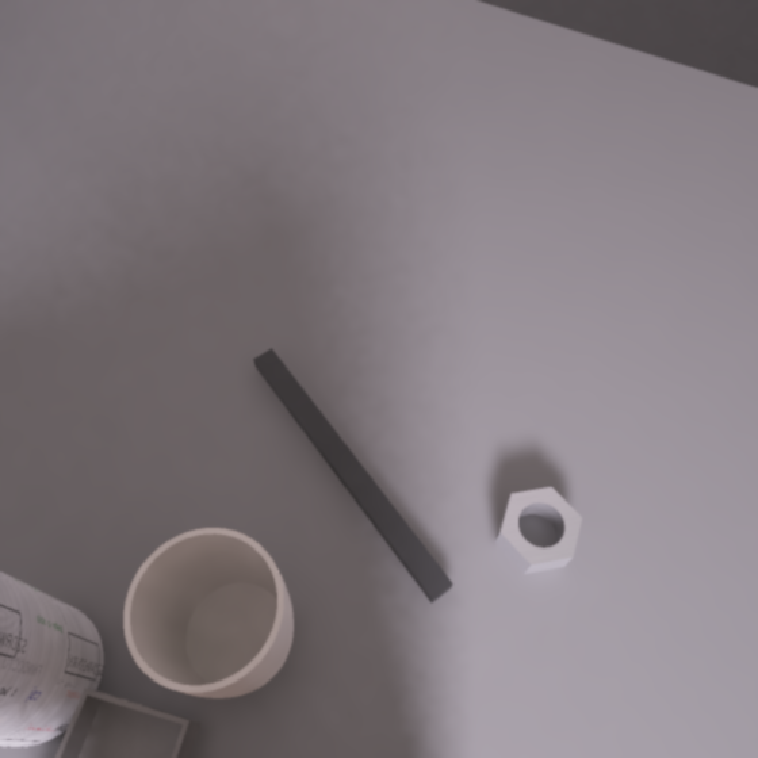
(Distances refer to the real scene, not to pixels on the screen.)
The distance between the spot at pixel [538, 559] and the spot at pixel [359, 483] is 10 cm.
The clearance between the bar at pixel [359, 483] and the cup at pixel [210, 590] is 6 cm.
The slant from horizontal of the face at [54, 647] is 90°.
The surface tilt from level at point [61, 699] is 90°.
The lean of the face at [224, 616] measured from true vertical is 90°.
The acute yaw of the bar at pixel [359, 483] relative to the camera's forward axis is 36°.
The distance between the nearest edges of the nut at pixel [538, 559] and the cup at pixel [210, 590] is 11 cm.
